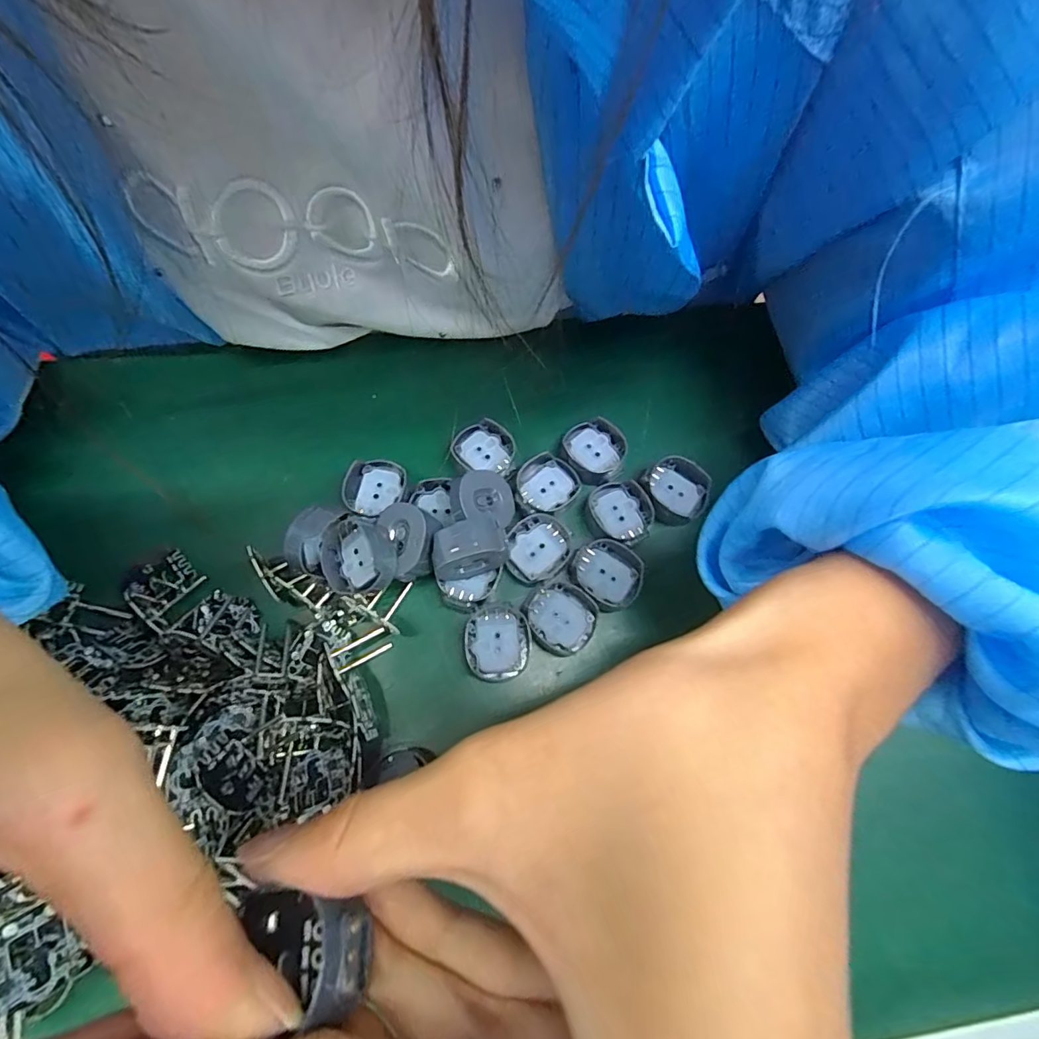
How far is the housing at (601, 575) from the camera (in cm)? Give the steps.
Endpoints: (582, 546), (635, 599)
Physical size ≈ 3.0 cm
Size in the image = √((635 − 582)² + (599 − 546)²) = 75 px
Focal length ≈ 510 px
Depth = focal length × physical size ÷ size in the image = 510 × 3.0 ÷ 75 = 20.4 cm
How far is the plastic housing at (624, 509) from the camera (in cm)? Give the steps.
Endpoints: (587, 512), (654, 512)
Physical size ≈ 2.8 cm
Size in the image = 654 − 587 = 67 px
Depth = focal length × physical size ÷ size in the image = 510 × 2.8 ÷ 67 = 21.3 cm
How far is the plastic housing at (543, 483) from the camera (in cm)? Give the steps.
Endpoints: (514, 484), (581, 484)
Physical size ≈ 2.8 cm
Size in the image = 581 − 514 = 67 px
Depth = focal length × physical size ÷ size in the image = 510 × 2.8 ÷ 67 = 21.3 cm
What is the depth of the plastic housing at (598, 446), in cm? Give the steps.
Endpoints: (573, 426), (618, 471)
Physical size ≈ 2.8 cm
Size in the image = √((618 − 573)² + (471 − 426)²) = 64 px
Depth = focal length × physical size ÷ size in the image = 510 × 2.8 ÷ 64 = 22.3 cm
